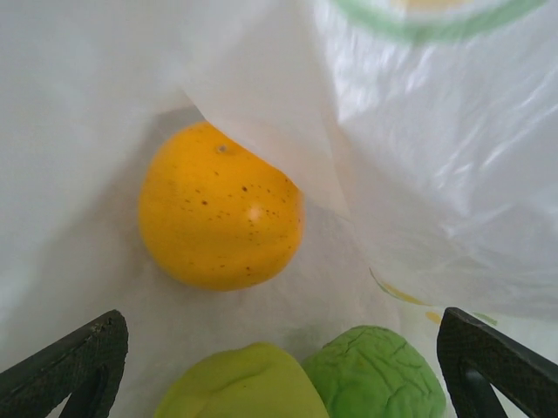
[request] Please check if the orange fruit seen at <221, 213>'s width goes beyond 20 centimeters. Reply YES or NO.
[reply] NO
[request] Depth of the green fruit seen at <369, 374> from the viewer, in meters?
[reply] 0.165
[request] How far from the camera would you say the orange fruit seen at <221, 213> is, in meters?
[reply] 0.143
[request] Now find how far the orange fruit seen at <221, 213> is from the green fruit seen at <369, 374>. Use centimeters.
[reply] 10.6
